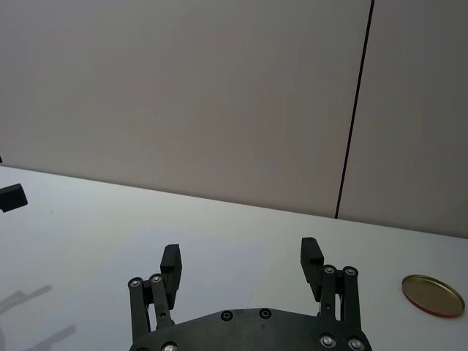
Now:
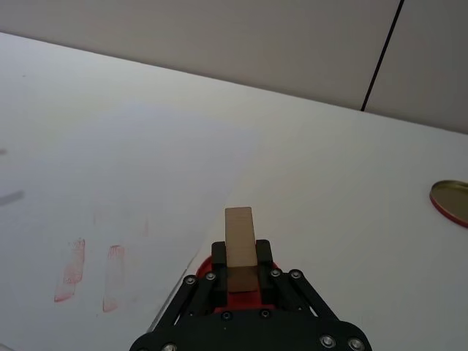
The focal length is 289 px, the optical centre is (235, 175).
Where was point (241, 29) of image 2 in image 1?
[230, 161]
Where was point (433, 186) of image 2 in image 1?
[403, 280]
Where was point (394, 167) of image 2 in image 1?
[369, 266]
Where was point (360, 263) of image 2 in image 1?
out of view
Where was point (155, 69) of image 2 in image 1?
[159, 195]
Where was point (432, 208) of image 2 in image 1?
[404, 299]
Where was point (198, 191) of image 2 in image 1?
[219, 307]
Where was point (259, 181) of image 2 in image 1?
[267, 292]
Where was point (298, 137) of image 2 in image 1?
[289, 248]
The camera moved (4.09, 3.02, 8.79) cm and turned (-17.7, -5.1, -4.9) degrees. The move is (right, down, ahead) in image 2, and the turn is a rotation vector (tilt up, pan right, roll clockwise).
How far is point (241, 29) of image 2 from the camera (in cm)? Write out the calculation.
Same point in image 1: (230, 161)
Lens distortion: small
Corrected for the turn = (230, 161) rotated by (17.7, 5.1, 4.9) degrees = (262, 68)
Shift in y = 68 - 29 = 39 px
Pixels from centre = 68 - 175 = -107 px
Depth = (focal length · move down - pixels from centre · move ahead) / shift = (289 · 3.02 - (-107) · 8.79) / 39 = (872.78 - (-940.53)) / 39 = 1813.31 / 39 = 46.5 cm
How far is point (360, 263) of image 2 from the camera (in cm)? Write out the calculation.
Same point in image 1: out of view, so can't triangulate
Depth ≈ 24.3 cm
